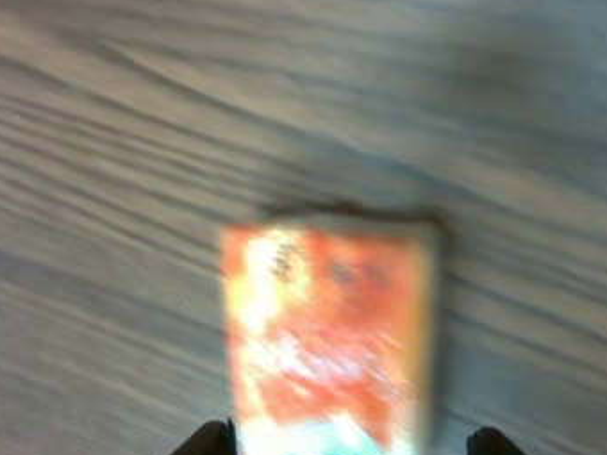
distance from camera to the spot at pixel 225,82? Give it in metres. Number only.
0.162
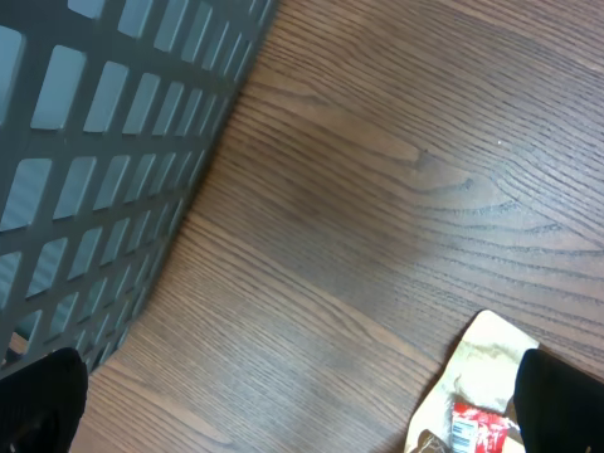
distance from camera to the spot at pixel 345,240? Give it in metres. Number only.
0.301
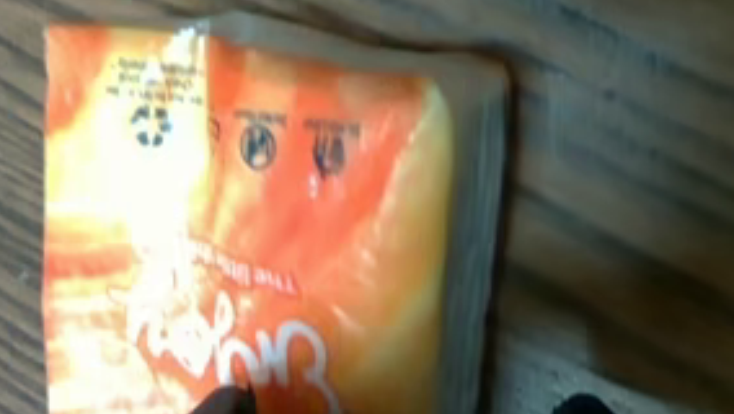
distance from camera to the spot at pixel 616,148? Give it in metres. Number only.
0.100
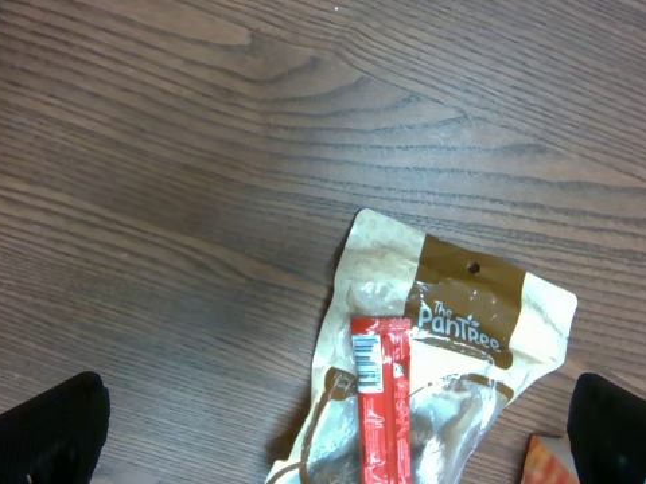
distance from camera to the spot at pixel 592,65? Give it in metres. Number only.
0.254
